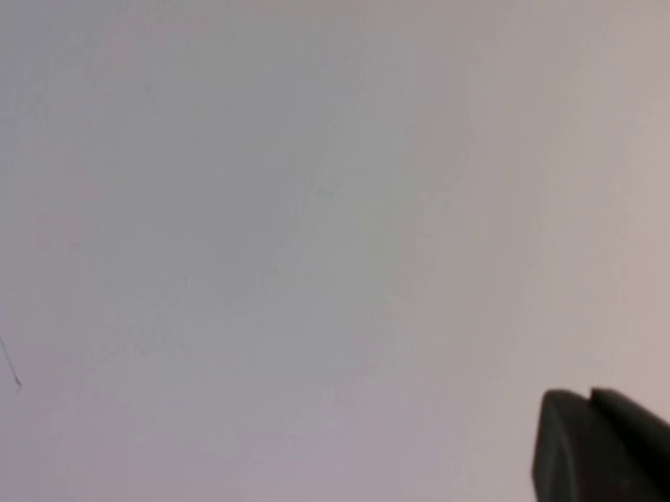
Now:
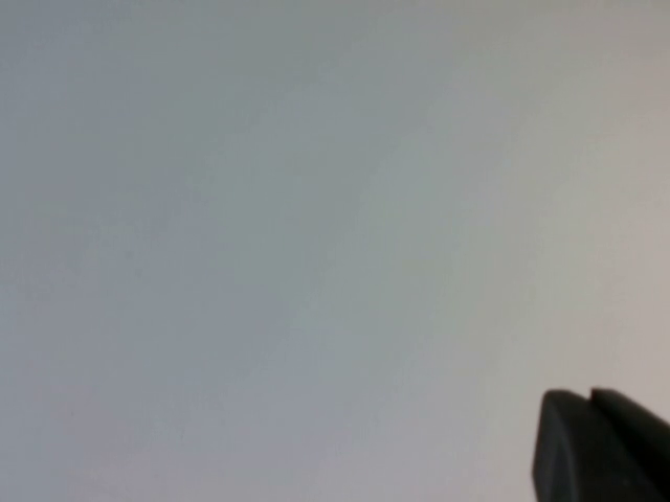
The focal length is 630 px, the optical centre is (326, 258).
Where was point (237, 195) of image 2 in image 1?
[266, 26]
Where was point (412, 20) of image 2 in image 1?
out of view
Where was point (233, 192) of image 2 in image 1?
[263, 23]
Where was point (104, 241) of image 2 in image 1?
[118, 60]
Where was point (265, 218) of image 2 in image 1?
[294, 57]
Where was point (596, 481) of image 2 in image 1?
on the gripper
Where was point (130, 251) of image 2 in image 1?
[146, 76]
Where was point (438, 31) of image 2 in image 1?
out of view
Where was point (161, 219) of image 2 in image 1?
[182, 43]
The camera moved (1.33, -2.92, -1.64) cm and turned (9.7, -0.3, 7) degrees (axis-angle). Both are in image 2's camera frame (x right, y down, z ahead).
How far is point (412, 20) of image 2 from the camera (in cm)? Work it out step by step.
Match in image 1: out of view, so can't triangulate
Estimated depth ≈ 43.4 cm
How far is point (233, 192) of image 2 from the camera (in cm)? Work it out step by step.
Match in image 1: (263, 23)
Lens distortion: small
Without the rotation = (263, 23) rotated by (-9.7, 0.3, -7) degrees = (249, 147)
Disparity in y = 147 − 192 = -45 px
Pixels from centre = 147 − 258 = -111 px
Depth = (focal length × move down − pixels from centre × move ahead) ÷ disparity = (630 × (-2.92) − (-111) × (-1.64)) ÷ (-45) = (-1839.6 − 182.04) ÷ (-45) = -2021.64 ÷ (-45) = 44.9 cm
